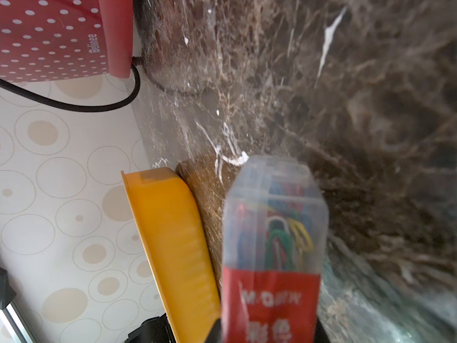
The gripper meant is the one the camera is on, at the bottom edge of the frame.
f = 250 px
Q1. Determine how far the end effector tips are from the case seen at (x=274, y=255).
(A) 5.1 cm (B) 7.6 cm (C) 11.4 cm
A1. A

